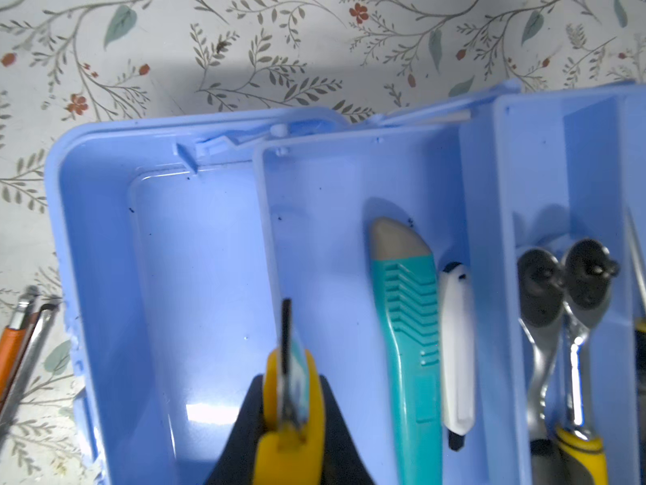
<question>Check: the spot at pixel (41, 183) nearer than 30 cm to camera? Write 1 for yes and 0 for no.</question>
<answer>1</answer>
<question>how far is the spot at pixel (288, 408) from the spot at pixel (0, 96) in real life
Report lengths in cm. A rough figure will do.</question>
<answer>That's roughly 26 cm.</answer>
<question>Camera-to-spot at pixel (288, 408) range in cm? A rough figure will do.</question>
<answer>About 7 cm.</answer>
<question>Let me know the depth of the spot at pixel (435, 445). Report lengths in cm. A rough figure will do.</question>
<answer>Depth: 15 cm.</answer>
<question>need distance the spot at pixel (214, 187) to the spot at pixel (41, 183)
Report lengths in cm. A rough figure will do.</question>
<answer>Around 12 cm.</answer>
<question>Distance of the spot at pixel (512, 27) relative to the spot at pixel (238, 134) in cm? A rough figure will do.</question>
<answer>I'd say 28 cm.</answer>
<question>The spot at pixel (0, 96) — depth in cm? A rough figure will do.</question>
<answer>15 cm.</answer>
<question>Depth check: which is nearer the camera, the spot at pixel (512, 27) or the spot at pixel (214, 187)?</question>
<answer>The spot at pixel (214, 187) is closer.</answer>
